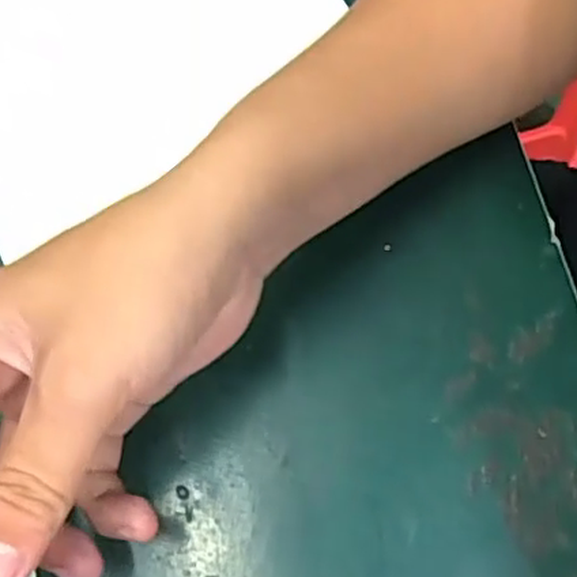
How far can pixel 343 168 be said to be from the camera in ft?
0.89

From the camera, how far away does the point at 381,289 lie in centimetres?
34.1

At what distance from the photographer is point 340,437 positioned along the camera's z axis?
0.32m

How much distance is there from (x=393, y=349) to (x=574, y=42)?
6.10 inches

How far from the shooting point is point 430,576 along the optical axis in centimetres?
30.7

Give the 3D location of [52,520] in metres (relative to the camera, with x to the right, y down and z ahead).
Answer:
(-0.065, 0.063, 0.217)

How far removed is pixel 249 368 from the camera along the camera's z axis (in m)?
0.33

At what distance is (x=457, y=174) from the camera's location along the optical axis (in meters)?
0.36

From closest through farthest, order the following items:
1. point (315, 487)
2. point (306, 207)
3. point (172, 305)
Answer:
1. point (172, 305)
2. point (306, 207)
3. point (315, 487)

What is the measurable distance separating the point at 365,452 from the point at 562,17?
0.658 feet

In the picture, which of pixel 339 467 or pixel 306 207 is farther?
pixel 339 467

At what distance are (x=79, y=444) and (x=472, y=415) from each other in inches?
6.90

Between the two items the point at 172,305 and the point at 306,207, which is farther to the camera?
the point at 306,207

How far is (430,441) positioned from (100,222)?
169 mm

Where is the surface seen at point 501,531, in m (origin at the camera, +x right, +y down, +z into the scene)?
(0.083, 0.094, 0.312)

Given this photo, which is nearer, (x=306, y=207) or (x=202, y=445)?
(x=306, y=207)

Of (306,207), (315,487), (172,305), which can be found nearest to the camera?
(172,305)

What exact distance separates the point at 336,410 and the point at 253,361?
40mm

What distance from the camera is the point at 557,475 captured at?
31.9 centimetres

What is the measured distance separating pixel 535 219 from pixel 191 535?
8.07 inches

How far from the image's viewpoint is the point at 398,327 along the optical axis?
13.23 inches

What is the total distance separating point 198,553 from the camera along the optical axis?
306 millimetres

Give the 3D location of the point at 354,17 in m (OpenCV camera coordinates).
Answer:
(0.026, -0.107, 0.291)
